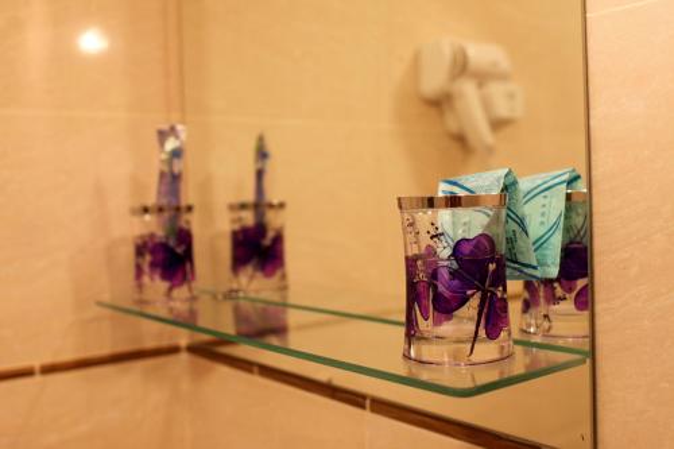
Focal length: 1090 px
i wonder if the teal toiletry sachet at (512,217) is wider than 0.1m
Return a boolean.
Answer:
False
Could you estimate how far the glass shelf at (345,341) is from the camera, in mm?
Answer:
827
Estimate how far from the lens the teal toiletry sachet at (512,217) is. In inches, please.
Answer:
27.6
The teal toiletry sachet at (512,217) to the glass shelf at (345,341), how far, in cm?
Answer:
18.9
